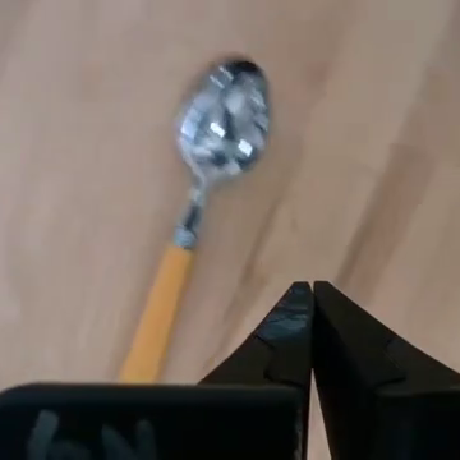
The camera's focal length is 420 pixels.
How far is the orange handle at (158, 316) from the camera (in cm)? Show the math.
True size ~ 1.5 cm
Endpoints: (144, 312), (173, 321)
Size in the image = sqrt((173 - 144)**2 + (321 - 312)**2) = 30 px
Distance = focal length * true size / size in the image = 420 * 1.5 / 30 = 21.0 cm
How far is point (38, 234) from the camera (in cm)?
19.9
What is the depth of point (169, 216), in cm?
20.8
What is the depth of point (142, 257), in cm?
20.7
